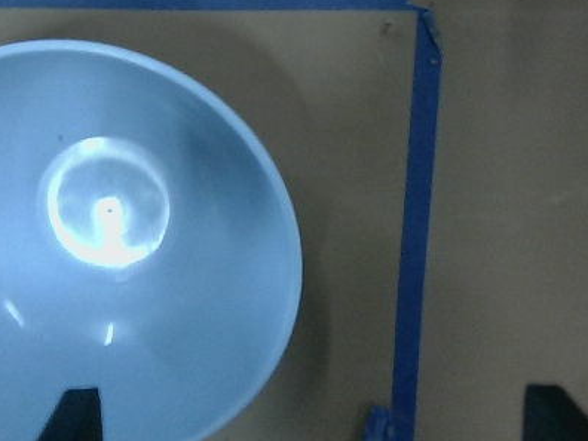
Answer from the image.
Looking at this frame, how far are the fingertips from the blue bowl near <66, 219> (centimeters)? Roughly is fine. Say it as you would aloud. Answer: Thirteen centimetres.
